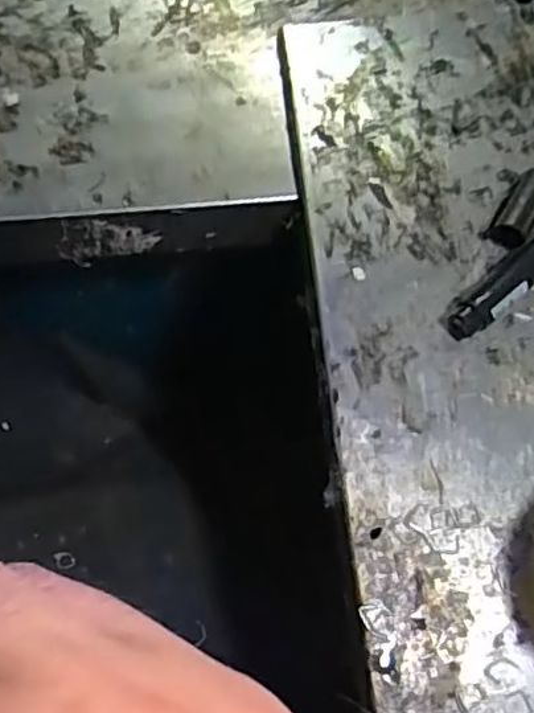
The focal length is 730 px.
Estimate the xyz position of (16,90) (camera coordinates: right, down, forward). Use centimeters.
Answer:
(-13.1, -13.4, 39.1)

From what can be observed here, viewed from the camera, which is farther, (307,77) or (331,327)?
(307,77)

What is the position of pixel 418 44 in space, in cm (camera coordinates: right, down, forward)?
(7.3, -15.5, 42.2)

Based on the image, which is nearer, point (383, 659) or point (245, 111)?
point (383, 659)

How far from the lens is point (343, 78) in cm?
40.8

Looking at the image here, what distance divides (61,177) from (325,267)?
0.458 feet

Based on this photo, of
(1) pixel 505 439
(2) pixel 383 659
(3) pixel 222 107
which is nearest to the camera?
(2) pixel 383 659

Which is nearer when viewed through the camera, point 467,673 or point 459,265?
point 467,673

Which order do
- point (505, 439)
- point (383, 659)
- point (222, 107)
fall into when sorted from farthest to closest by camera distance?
point (222, 107), point (505, 439), point (383, 659)

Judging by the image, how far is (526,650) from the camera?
1.036 feet

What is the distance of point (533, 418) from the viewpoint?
1.161 feet

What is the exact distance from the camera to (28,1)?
1.353 ft

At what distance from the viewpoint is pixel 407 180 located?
15.42 inches

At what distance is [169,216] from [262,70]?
0.299 feet

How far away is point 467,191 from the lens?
39.3 centimetres

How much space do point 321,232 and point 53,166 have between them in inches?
5.45

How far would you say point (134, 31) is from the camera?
1.354ft

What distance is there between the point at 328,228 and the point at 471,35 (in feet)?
0.444

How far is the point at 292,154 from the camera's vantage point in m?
0.395

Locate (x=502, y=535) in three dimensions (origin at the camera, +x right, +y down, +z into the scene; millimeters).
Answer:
(103, 81, 332)

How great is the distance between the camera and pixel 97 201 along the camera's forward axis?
37.4 centimetres

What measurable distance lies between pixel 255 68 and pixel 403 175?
97 millimetres

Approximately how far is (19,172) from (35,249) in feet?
0.124
